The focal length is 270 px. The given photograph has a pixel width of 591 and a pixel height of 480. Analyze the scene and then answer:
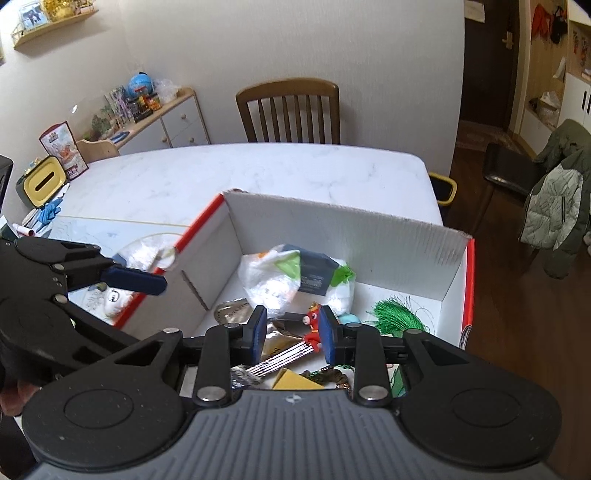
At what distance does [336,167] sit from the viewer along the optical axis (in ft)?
1.708

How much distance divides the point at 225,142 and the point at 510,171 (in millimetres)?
1471

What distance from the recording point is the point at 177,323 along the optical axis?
284 mm

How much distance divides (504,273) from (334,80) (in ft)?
4.068

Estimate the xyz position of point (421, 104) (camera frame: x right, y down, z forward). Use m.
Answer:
(0.569, -0.631, 1.015)

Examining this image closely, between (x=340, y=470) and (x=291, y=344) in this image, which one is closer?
(x=340, y=470)

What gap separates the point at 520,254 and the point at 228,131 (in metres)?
1.742

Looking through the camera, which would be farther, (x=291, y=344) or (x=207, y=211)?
(x=207, y=211)

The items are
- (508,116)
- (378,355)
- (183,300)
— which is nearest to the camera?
(378,355)

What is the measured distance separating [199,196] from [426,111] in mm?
1063

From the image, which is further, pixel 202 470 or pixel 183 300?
pixel 183 300

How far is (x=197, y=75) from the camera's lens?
1139 millimetres

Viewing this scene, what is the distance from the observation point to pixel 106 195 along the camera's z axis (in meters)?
0.620

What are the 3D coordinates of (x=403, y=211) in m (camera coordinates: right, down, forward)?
(0.175, -0.056, 0.411)

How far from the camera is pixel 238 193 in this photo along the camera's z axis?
0.309 m

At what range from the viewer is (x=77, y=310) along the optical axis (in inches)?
4.16

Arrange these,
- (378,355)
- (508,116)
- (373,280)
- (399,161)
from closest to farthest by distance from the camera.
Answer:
1. (378,355)
2. (373,280)
3. (399,161)
4. (508,116)

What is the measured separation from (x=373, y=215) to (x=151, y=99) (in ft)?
4.241

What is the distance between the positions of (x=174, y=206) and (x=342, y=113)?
95.5 centimetres

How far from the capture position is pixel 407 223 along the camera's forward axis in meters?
0.243

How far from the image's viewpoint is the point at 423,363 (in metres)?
0.066

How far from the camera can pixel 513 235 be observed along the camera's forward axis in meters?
1.236

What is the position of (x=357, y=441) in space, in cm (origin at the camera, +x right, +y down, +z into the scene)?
(1.2, 3.7, 4.2)
